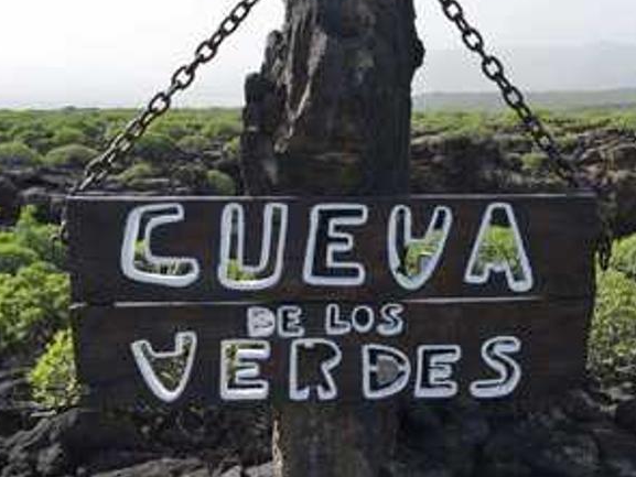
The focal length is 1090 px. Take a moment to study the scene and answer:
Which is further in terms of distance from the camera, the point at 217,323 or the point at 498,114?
the point at 498,114

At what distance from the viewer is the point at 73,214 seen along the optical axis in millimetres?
3734

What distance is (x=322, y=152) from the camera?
3.96 m

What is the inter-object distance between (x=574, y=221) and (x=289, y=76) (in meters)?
1.18

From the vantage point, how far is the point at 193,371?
385 cm

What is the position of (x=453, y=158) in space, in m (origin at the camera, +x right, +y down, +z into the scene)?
(3.04, -1.81, 24.30)

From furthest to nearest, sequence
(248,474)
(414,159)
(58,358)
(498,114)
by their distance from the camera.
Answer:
(498,114)
(414,159)
(58,358)
(248,474)

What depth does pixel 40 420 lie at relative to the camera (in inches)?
222

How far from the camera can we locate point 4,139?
31.5 metres

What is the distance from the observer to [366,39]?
13.0 ft

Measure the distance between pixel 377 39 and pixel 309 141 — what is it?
1.50 feet

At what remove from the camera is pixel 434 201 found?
147 inches

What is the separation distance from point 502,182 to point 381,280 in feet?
65.2

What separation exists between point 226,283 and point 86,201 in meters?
0.53

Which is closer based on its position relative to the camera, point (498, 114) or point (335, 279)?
point (335, 279)

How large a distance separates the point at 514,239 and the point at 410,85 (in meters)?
0.80

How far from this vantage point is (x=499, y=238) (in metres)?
6.23

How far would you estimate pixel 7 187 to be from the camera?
20.7m

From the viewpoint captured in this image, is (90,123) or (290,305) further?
(90,123)

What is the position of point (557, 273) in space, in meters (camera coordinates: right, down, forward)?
(0.85, 0.13, 3.81)

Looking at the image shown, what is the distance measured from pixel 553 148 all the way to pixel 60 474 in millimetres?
2639

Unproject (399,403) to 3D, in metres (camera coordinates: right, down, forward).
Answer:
(0.36, 0.74, 4.86)

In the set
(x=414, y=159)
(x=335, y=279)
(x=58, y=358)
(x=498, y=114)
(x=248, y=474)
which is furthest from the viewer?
(x=498, y=114)
